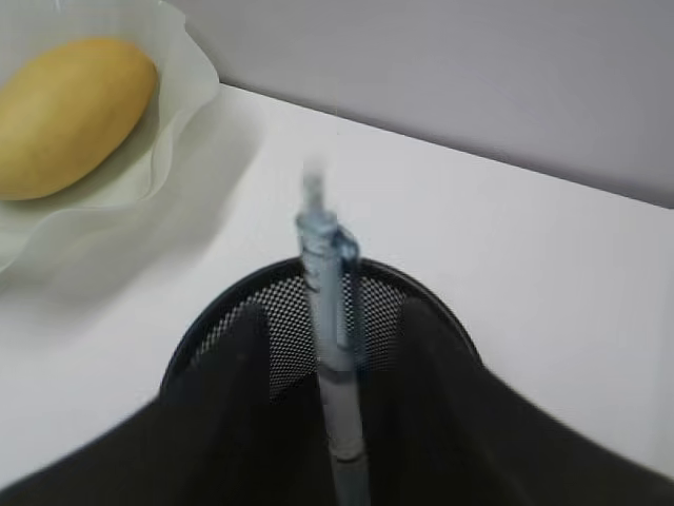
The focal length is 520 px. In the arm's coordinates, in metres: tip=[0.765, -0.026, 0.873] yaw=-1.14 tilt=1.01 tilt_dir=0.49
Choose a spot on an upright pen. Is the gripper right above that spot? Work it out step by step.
Upright pen: pixel (337, 358)
Spot straight below the gripper: (336, 356)
Gap right in the image ≈ 0.000 m
Gap up in the image ≈ 0.000 m
Image right, in the arm's axes = (cos(yaw), sin(yaw)) = (cos(-1.14), sin(-1.14)) = (0.418, -0.909)
Image up, in the arm's axes = (-sin(yaw), cos(yaw)) = (0.909, 0.418)
Move = gap right × image right + gap up × image up = 0.000 × (0.418, -0.909) + 0.000 × (0.909, 0.418) = (0.000, 0.000) m
Target = tip + move = (0.765, -0.026) + (0.000, 0.000) = (0.765, -0.026) m
Distance to move = √(0.000² + 0.000²) = 0.000 m
Lined up (within 0.02 m)? 0.000 < 0.02, so yes
